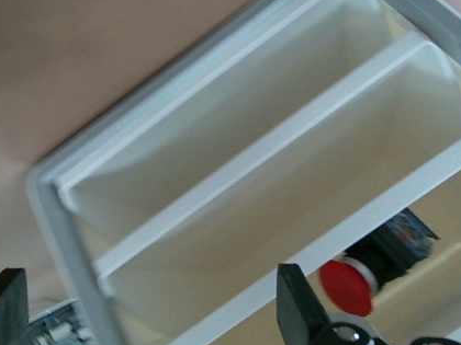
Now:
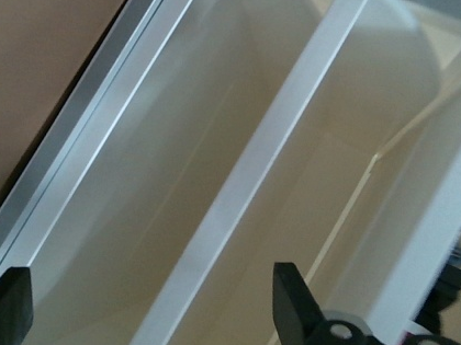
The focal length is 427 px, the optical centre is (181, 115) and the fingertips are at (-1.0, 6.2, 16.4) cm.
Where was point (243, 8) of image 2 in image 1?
[344, 26]
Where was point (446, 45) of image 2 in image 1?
out of view
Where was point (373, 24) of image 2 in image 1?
[422, 65]
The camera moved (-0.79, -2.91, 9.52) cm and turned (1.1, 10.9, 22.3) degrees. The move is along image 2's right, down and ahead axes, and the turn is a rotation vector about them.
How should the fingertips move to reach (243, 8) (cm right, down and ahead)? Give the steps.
Same point in image 1: (344, 26)
Lens distortion: small
Without the rotation = (344, 26) rotated by (-1.1, -10.9, -22.3) degrees = (216, 1)
Disparity in x = 216 − 243 = -27 px
Pixels from centre = 216 − 181 = 35 px
Depth = (focal length × move right − pixels from centre × move ahead) ÷ disparity = (427 × (-0.79) − 35 × 9.52) ÷ (-27) = (-337.33 − 333.2) ÷ (-27) = -670.53 ÷ (-27) = 24.8 cm
Right of the camera = (x − centre x) × depth ÷ focal length = (243 − 181) × 24.8 ÷ 427 = 3.6 cm
Down from the camera = (y − centre y) × depth ÷ focal length = (8 − 115) × 24.8 ÷ 427 = -6.2 cm
From the fingertips = (right, down, depth) − fingertips = (3.6, -6.2, 24.8) − (-1.0, 6.2, 16.4) = (4.6, -12.4, 8.4) cm
Between the fingers? no
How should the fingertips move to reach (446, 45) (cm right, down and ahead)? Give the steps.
Same point in image 1: out of view, so can't triangulate
Estimated depth ≈ 18.6 cm
Right of the camera ≈ 11.7 cm
Down from the camera ≈ -3.1 cm
From the fingertips = (right, down, depth) − fingertips = (11.7, -3.1, 18.6) − (-1.0, 6.2, 16.4) = (12.7, -9.3, 2.2) cm
Between the fingers? no
